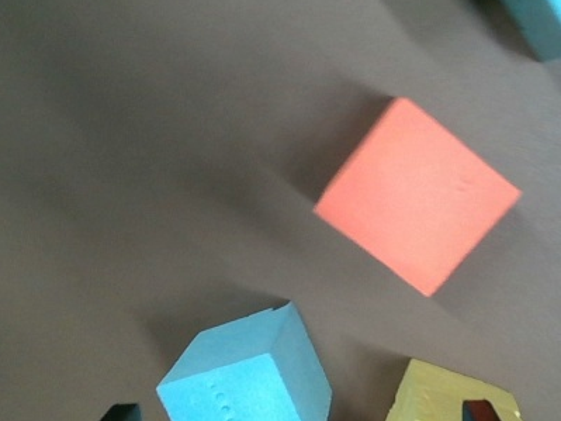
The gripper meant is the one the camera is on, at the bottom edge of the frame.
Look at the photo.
[request] Q: in the gripper's frame, how should the end effector translate to align with the orange block seen at (x=412, y=195) in metres? Return JSON. Positive means left and up.
[reply] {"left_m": -0.041, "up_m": 0.059}
